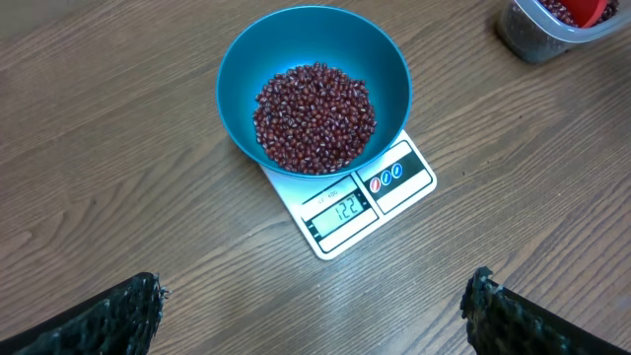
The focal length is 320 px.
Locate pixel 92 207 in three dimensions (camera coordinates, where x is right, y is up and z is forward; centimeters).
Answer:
(-24.4, -3.2, 34.5)

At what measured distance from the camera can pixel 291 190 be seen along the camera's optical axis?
0.33 meters

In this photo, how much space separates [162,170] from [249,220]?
11.6 cm

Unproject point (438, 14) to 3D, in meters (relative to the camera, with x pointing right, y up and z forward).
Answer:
(0.162, 0.219, 0.425)

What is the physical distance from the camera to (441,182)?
358 mm

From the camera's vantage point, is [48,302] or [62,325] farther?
[48,302]

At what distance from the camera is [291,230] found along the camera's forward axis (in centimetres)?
34.0

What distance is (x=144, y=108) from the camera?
1.246 feet

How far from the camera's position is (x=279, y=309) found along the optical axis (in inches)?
12.54

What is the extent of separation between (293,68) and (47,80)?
30.8 centimetres

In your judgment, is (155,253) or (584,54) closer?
(155,253)

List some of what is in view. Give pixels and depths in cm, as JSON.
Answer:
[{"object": "light blue bowl", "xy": [314, 87], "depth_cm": 33.6}, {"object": "small white scale", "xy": [364, 201], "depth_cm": 33.3}]

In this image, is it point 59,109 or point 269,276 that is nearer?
point 269,276

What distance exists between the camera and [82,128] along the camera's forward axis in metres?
0.37

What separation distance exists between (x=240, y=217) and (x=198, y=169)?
0.243ft

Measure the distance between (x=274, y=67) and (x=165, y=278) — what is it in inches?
9.68

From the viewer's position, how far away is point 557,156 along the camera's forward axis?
37.0 cm

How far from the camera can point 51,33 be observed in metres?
0.41
